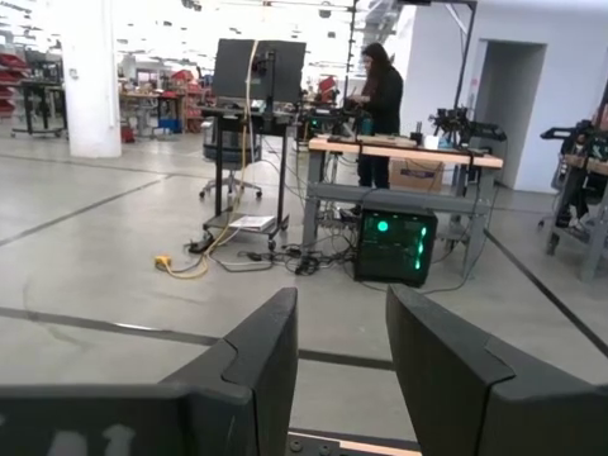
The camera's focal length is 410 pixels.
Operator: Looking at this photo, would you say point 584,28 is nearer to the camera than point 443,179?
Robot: No.
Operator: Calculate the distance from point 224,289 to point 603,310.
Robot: 2.28 meters.
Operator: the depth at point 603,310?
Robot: 2.47 meters.
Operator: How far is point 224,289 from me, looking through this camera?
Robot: 2.31 meters.
